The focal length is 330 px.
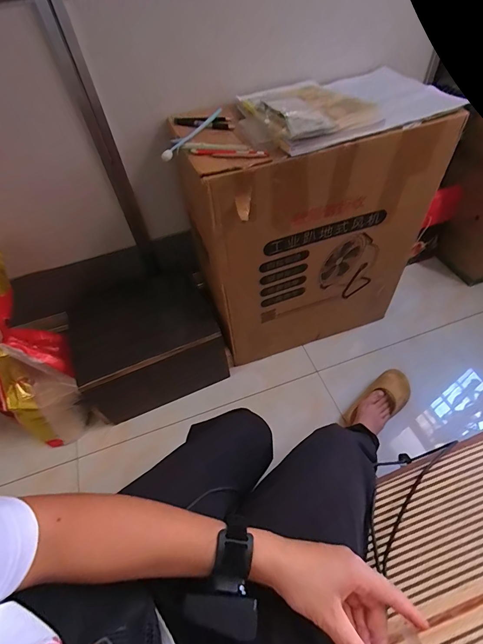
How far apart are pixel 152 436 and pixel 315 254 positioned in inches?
28.90

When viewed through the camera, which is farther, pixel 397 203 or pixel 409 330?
pixel 409 330

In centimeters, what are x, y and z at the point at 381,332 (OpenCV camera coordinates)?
(50.0, 3.6, 118.8)

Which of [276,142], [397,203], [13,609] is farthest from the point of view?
[397,203]

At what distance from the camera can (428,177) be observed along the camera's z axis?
79.9 centimetres

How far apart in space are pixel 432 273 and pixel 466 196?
361 mm

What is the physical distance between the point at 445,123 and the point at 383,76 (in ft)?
0.91

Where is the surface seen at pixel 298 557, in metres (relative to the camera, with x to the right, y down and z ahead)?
(0.057, 0.235, 0.332)

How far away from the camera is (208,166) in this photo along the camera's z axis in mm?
638

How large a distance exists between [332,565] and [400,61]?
3.723 feet

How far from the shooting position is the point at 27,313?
109.8cm

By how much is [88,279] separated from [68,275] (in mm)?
60

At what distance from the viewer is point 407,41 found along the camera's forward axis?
849 mm

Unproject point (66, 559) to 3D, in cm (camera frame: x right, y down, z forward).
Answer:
(-15.5, 21.0, 29.5)

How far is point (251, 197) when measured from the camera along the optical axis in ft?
2.19

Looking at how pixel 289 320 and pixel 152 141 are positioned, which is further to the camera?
pixel 289 320

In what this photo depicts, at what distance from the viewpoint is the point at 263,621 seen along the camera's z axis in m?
0.33

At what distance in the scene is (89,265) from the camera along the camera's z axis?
3.472 ft

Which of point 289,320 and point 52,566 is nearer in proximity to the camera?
point 52,566

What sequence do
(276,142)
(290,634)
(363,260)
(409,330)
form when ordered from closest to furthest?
(290,634) → (276,142) → (363,260) → (409,330)

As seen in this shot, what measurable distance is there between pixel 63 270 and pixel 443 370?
1263 millimetres

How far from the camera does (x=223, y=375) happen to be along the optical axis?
1108 mm

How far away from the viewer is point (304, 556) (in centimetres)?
33.5
